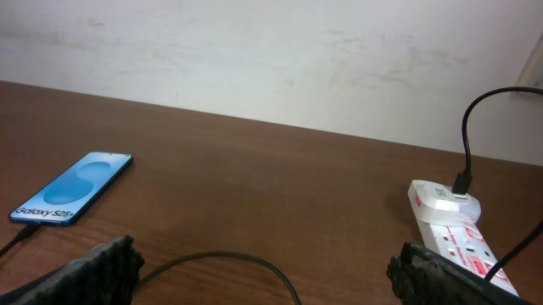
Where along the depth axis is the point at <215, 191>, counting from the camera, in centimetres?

About 40.3 centimetres

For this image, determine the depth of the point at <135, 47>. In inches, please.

About 24.5 inches

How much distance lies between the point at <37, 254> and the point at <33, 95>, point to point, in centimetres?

About 57.7 centimetres

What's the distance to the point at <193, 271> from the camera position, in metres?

About 0.282 metres

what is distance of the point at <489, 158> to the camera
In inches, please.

About 22.7 inches

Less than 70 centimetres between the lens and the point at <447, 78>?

Yes

